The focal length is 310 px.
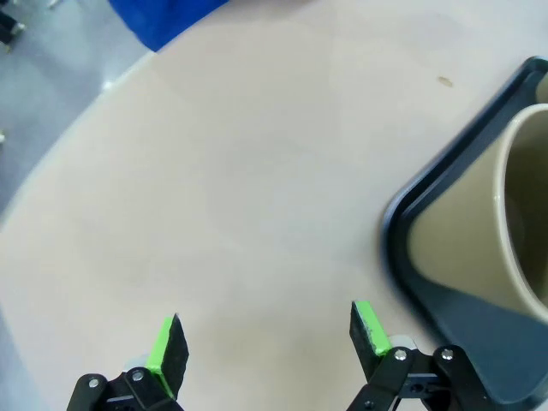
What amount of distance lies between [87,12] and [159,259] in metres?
2.219

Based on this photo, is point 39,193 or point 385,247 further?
point 39,193

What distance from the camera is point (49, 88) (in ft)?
4.715

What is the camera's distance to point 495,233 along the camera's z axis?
95mm

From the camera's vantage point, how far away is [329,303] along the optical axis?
0.236m

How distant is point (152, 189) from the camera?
0.913ft

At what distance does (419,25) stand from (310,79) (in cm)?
14.6

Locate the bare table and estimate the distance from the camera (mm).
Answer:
[258, 171], 265 mm

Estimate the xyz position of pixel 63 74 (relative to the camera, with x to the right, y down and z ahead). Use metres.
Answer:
(-1.256, -0.809, 1.433)

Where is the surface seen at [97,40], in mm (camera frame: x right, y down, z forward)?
(-1044, -1003, 1435)

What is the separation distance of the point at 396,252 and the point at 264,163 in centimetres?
13.4

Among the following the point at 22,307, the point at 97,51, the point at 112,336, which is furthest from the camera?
the point at 97,51

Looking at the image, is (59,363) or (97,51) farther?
(97,51)

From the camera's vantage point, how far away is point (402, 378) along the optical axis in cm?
8.3

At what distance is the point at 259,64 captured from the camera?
285 millimetres

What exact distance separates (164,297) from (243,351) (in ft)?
0.277

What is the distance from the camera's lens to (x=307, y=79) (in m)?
0.274

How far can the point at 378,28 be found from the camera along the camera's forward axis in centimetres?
27.4
